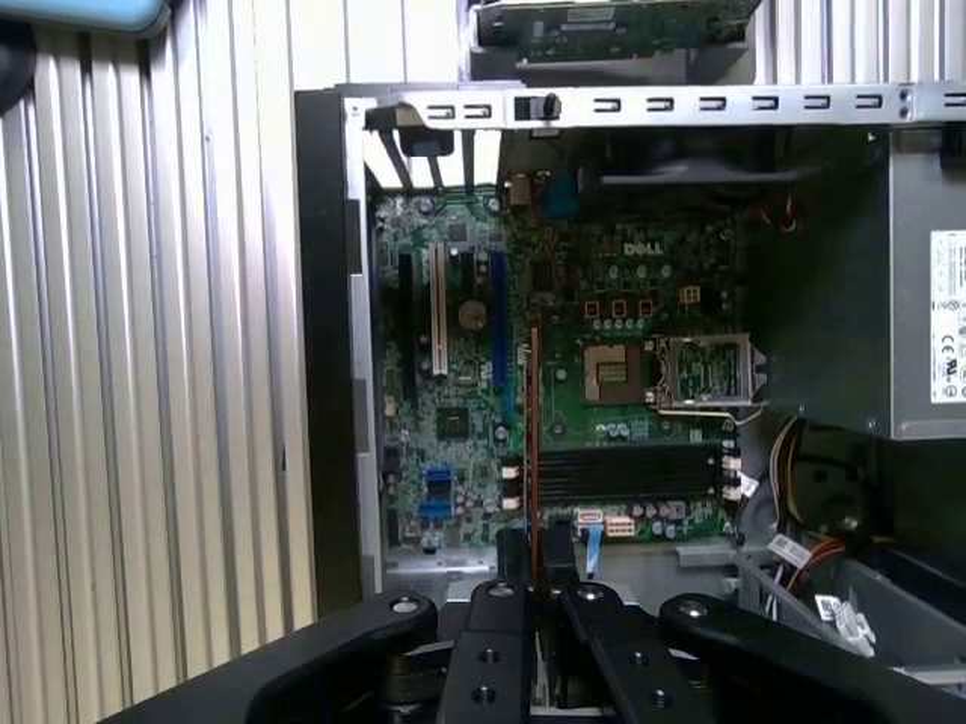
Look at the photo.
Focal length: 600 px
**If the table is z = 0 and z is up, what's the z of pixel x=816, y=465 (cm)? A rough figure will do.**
0 cm

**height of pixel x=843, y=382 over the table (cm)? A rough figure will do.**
12 cm

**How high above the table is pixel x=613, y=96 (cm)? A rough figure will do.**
17 cm

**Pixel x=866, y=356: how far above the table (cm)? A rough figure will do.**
14 cm

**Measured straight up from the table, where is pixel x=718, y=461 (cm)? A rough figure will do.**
2 cm

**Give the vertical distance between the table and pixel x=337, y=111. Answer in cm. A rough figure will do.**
17 cm

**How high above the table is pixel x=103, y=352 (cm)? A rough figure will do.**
0 cm

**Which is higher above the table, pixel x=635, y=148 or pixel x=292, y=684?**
Pixel x=292, y=684

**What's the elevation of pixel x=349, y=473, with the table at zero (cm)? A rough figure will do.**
17 cm

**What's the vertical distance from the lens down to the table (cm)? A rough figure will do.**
42 cm

